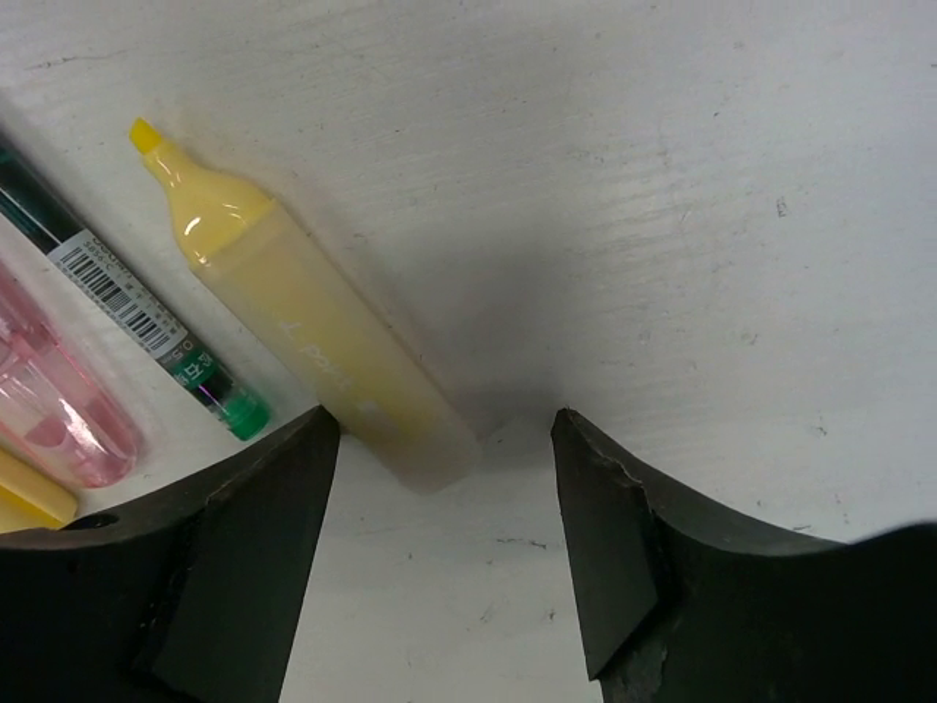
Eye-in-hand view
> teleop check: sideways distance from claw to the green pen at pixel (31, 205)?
82 millimeters left
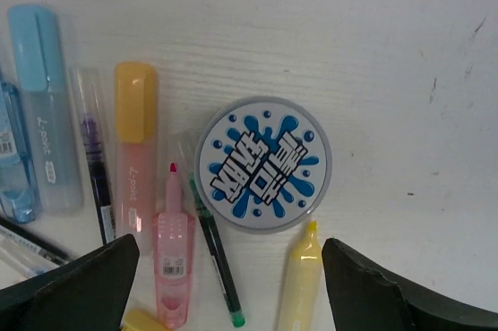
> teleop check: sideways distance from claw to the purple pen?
89 millimeters left
